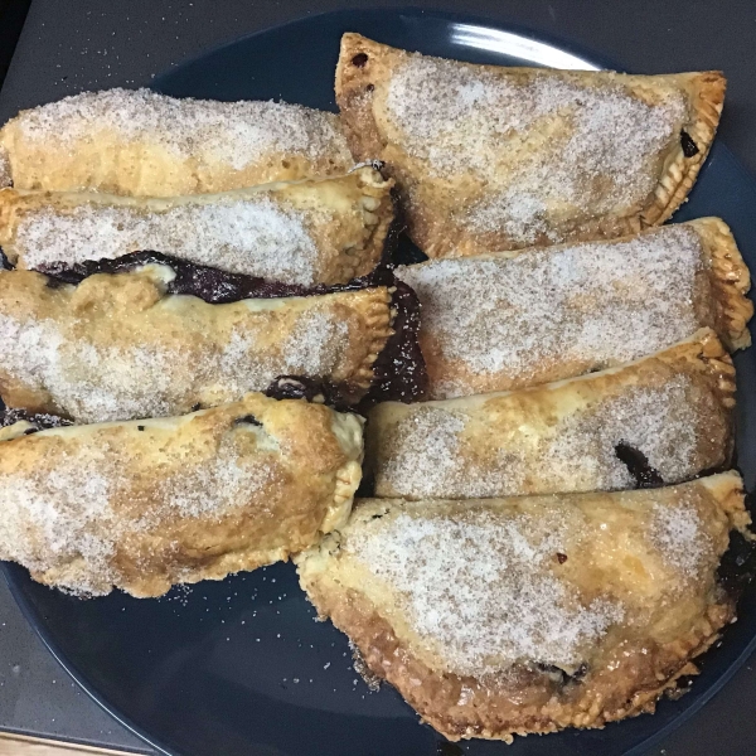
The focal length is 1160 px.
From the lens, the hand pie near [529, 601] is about 0.368 meters away.
